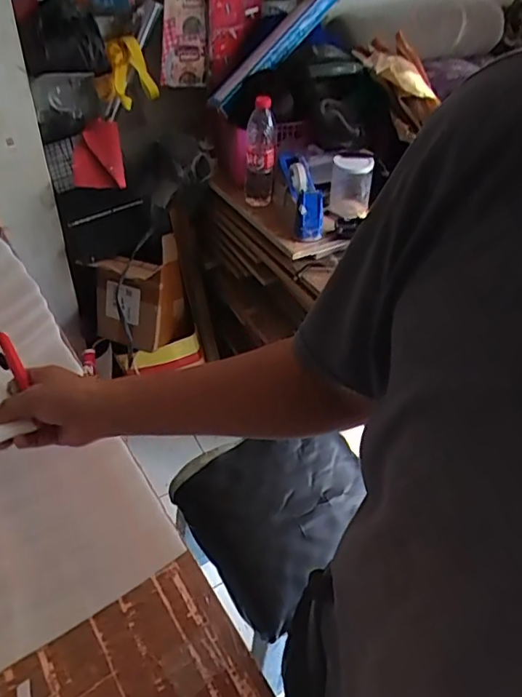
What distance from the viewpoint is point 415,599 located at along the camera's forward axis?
28.7 cm

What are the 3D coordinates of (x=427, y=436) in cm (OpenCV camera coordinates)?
(8.0, 4.2, 26.4)

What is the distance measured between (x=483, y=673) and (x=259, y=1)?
1303 millimetres

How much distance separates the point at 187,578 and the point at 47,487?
185mm

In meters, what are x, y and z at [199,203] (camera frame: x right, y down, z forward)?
(-0.142, -0.336, 1.277)

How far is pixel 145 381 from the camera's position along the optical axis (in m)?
0.549

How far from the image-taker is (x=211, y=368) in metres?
0.544

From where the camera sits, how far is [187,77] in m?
1.166

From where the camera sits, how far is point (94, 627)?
557 millimetres

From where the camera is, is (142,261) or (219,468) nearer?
(219,468)

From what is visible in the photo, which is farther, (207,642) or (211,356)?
(211,356)

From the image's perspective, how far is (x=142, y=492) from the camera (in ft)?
2.005

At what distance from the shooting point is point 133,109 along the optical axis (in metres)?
1.142

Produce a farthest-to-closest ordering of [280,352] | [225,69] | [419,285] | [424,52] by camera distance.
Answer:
1. [424,52]
2. [225,69]
3. [280,352]
4. [419,285]

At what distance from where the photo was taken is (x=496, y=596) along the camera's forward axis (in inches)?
9.26

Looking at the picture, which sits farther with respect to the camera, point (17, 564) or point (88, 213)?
point (88, 213)

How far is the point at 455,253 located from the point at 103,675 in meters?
0.514

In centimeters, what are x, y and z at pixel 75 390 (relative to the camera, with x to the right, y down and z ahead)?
(-18.5, 4.2, 54.9)

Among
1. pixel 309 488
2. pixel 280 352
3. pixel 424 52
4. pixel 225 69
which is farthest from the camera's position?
pixel 424 52

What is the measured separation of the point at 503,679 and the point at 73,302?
1.381m

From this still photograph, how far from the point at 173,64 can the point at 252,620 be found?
1.063 metres

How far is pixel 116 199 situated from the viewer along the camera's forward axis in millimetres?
1188

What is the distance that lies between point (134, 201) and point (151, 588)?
2.891 feet
